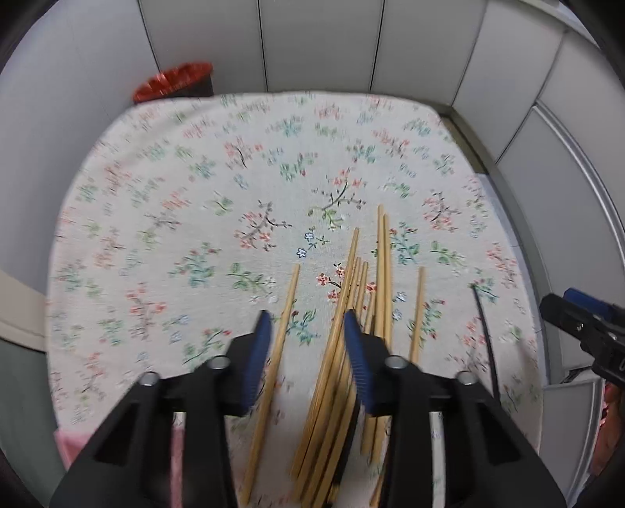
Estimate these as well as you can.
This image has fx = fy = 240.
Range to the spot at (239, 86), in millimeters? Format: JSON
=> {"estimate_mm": 704}
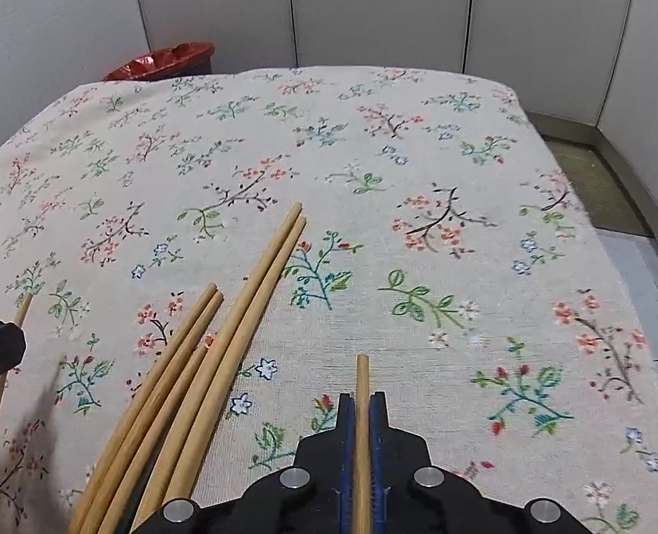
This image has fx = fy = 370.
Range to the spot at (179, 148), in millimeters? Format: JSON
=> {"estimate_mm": 272}
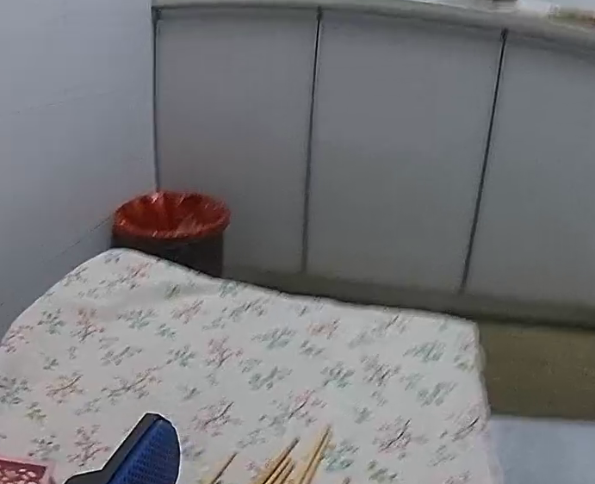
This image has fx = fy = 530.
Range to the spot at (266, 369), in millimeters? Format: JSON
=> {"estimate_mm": 639}
